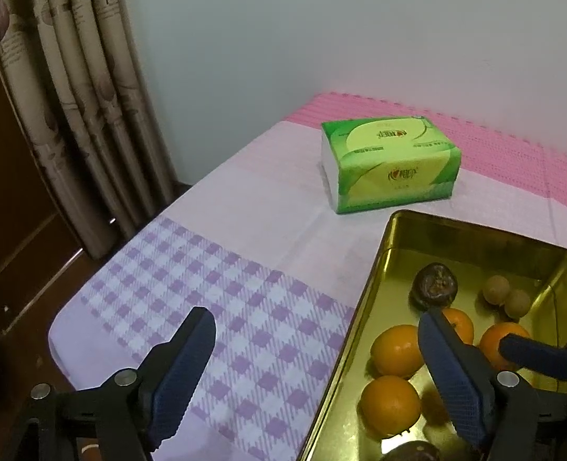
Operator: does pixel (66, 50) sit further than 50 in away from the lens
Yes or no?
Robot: no
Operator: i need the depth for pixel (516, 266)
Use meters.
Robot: approx. 0.23 m
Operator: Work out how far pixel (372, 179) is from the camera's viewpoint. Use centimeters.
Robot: approx. 30 cm
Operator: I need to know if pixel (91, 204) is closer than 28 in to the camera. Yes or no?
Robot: no
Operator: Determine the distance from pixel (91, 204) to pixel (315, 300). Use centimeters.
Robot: approx. 95 cm
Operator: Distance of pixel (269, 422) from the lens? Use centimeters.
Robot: approx. 19 cm
